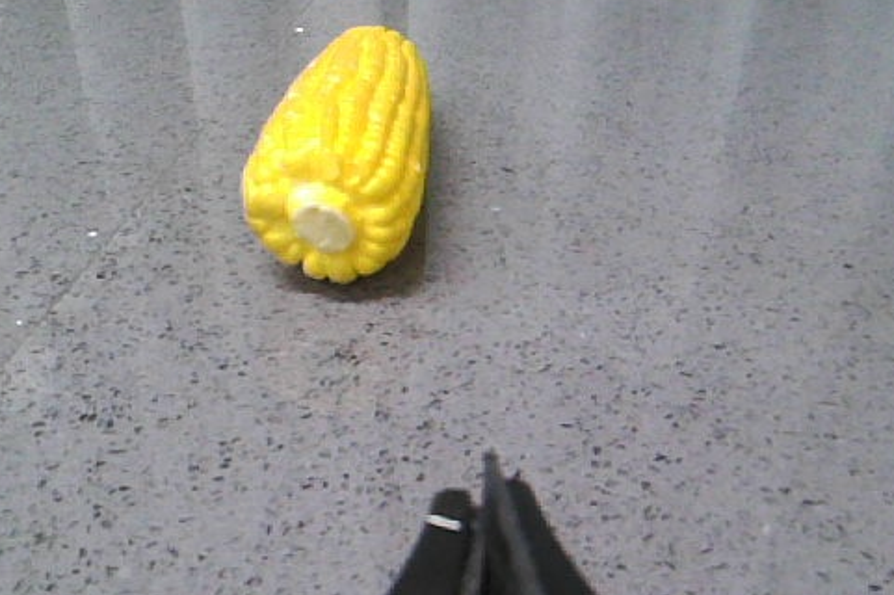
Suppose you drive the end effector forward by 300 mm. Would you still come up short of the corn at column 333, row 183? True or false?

false

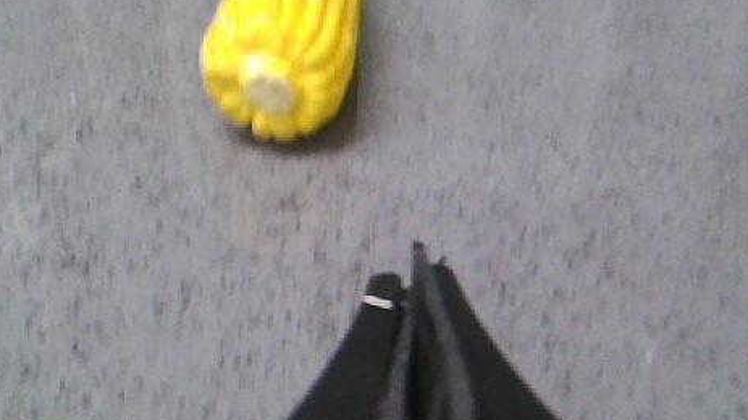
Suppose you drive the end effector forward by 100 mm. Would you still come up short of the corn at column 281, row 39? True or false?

true

